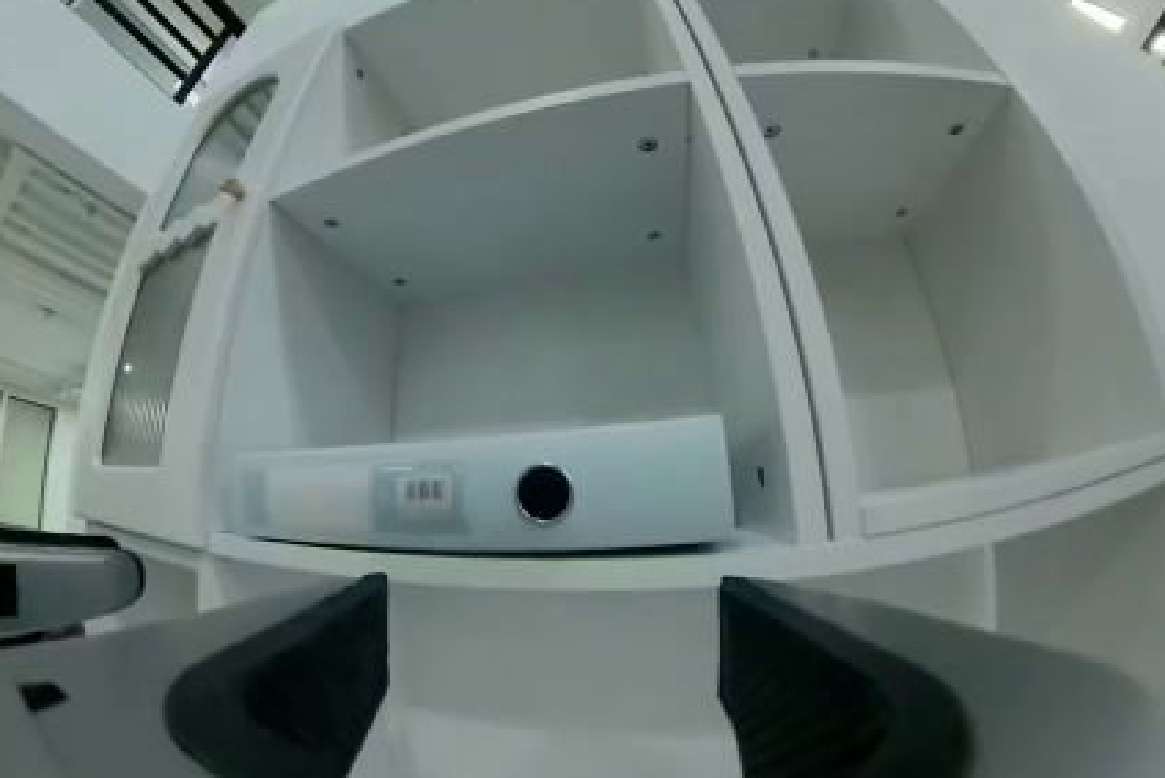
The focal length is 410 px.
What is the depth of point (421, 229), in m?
0.409
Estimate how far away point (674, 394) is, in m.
0.438
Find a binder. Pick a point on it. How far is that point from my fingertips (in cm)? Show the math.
Where the fingertips would meet: pixel (524, 582), depth ≈ 10.7 cm
Binder: pixel (490, 485), depth ≈ 20.1 cm
Ahead = object depth − fingertip depth = 20.1 − 10.7 = 9.4 cm
Right of the fingertips ≈ -2.3 cm
Down from the fingertips ≈ -0.4 cm
Distance = √(ahead² + right² + down²) = √(9.4² + (-2.3)² + (-0.4)²) = 9.7 cm
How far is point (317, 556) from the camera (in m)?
0.226
